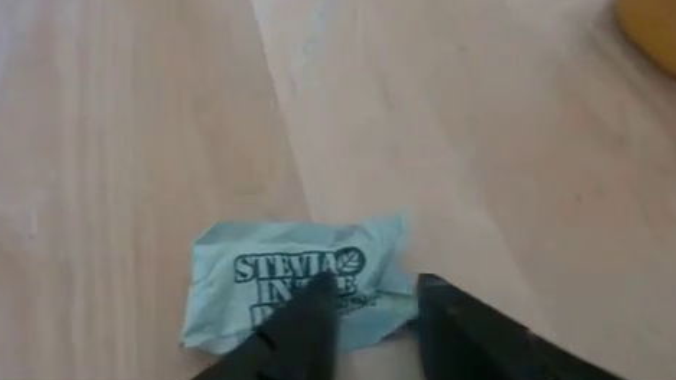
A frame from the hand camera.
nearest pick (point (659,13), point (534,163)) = point (534,163)
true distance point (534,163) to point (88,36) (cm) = 15
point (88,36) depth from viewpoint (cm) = 16
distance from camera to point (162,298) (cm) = 10
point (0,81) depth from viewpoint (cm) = 15
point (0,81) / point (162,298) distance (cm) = 10
